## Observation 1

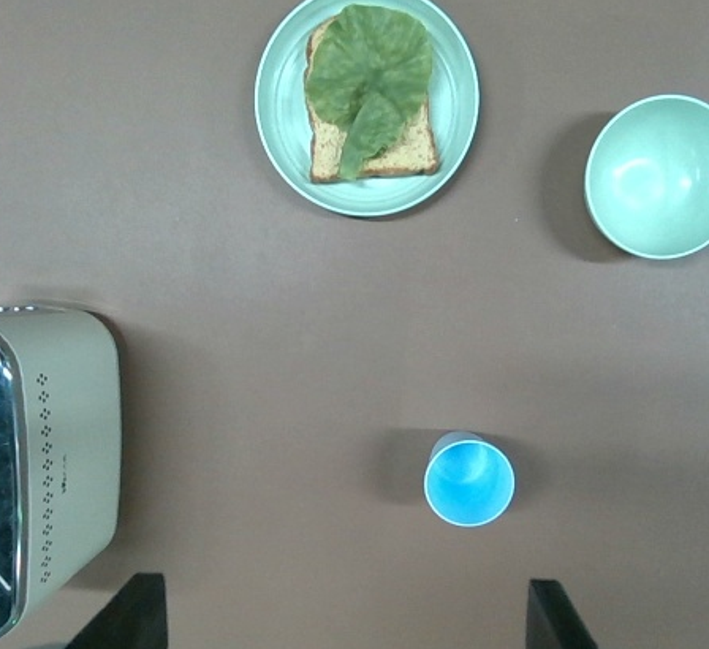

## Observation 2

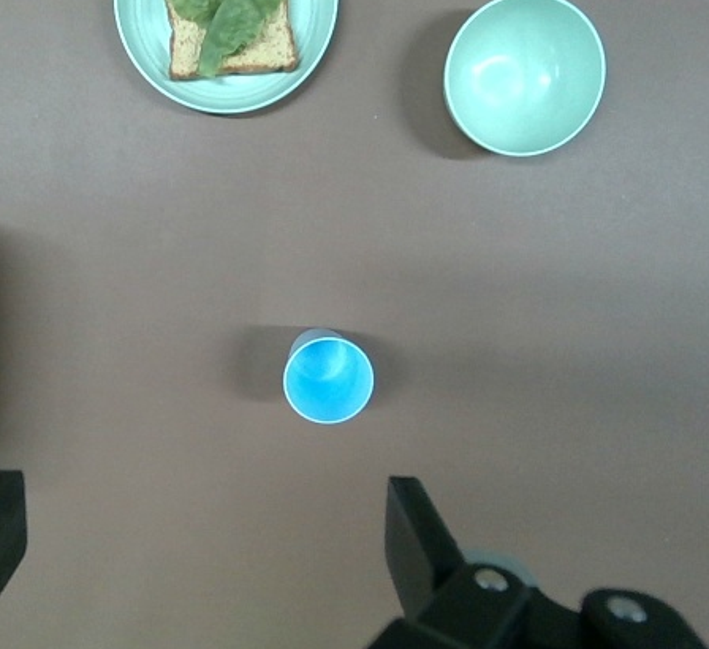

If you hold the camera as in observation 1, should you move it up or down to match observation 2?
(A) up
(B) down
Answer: (B)
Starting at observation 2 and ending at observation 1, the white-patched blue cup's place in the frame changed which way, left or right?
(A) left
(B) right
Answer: (B)
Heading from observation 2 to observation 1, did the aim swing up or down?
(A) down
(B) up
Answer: (B)
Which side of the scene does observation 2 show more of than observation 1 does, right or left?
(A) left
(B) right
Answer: (B)
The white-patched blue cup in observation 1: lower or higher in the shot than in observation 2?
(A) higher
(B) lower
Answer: (B)
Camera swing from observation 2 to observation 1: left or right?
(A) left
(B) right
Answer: (A)
